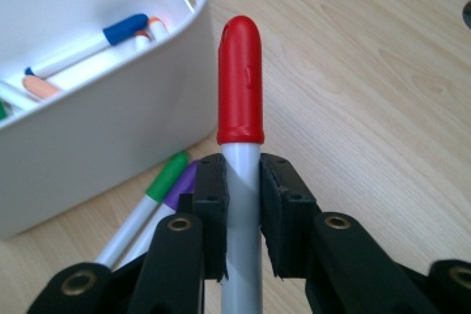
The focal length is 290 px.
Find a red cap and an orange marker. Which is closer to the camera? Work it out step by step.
Red cap: at (241, 96), depth ~ 9.5 cm
Orange marker: at (41, 88), depth ~ 27.1 cm
Depths: 9.5 < 27.1
Closer to the camera: red cap
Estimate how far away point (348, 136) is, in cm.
25.1
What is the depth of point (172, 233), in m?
0.065
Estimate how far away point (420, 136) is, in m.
0.245
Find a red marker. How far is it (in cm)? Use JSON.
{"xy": [241, 115], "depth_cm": 9.4}
